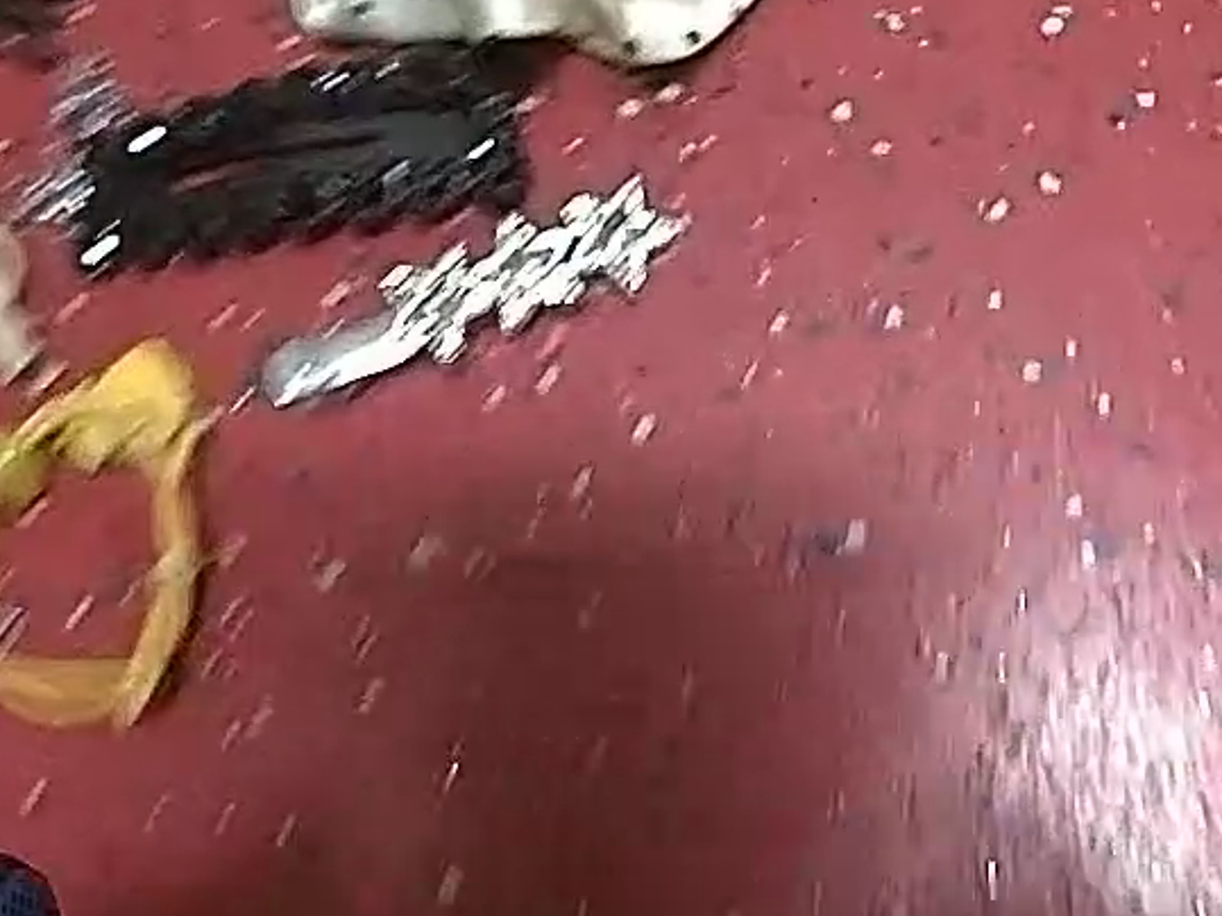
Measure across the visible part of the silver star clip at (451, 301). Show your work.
True size ≈ 7.0 cm
Edges: (258, 377), (674, 214)
Size in pixels = sqrt((674 - 258)^2 + (377 - 214)^2) = 447 px
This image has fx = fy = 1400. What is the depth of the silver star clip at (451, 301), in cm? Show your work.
Depth = focal length * true size / size in pixels = 1400 * 7.0 / 447 = 21.9 cm
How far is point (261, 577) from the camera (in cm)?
21.1
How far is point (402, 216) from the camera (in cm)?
21.8
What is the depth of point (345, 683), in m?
0.205
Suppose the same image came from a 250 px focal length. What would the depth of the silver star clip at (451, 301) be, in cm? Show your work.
Depth = focal length * true size / size in pixels = 250 * 7.0 / 447 = 3.9 cm
